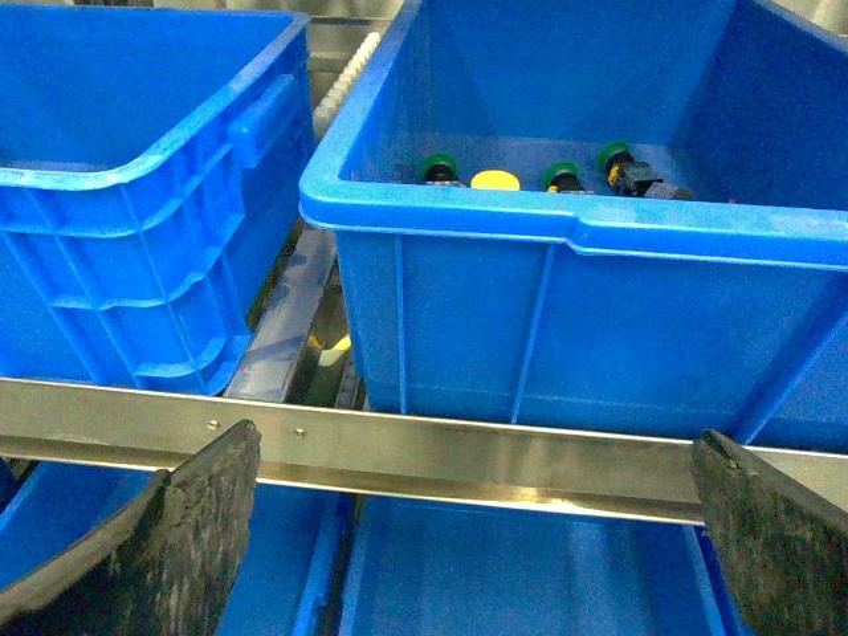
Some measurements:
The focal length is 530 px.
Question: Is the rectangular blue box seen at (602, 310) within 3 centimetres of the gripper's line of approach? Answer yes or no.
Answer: No

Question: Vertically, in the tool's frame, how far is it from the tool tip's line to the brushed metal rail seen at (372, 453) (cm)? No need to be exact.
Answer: Down: 15 centimetres

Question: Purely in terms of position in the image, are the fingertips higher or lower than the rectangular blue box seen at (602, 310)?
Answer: Lower

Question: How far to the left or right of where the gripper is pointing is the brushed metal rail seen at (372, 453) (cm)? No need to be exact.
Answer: Left: 4 centimetres

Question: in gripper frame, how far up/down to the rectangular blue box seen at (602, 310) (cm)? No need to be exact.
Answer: Down: 4 centimetres

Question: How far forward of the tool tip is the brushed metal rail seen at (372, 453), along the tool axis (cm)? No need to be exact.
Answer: 15 centimetres

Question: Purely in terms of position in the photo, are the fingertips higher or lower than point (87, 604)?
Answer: Higher

